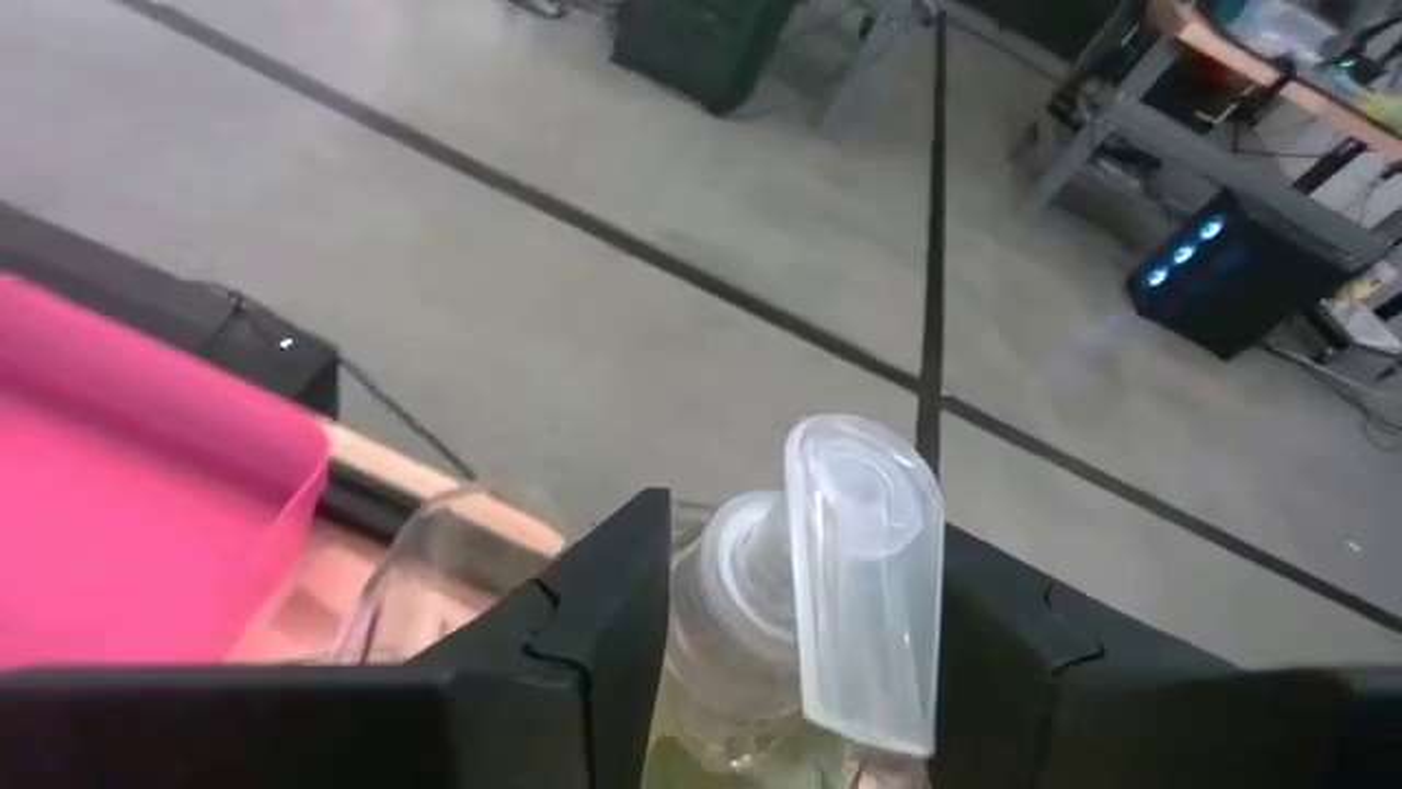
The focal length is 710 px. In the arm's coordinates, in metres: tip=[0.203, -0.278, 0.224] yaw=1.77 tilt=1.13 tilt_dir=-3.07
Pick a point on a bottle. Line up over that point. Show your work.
Bottle: pixel (748, 726)
Spot straight below the gripper: (771, 516)
Error right in the image: about -0.003 m
Error up in the image: about -0.028 m
Image right, in the arm's axes = (cos(yaw), sin(yaw)) = (cos(1.77), sin(1.77)) = (-0.198, 0.980)
Image up, in the arm's axes = (-sin(yaw), cos(yaw)) = (-0.980, -0.198)
Move = error right * image right + error up * image up = -0.003 * (-0.198, 0.980) + (-0.028) * (-0.980, -0.198) = (0.028, 0.003) m
Goal = tip + move = (0.203, -0.278) + (0.028, 0.003) = (0.231, -0.275) m
Length of the move = sqrt(0.028^2 + 0.003^2) = 0.028 m
Lined up before the move (within 0.02 m)? 0.028 >= 0.02, so no
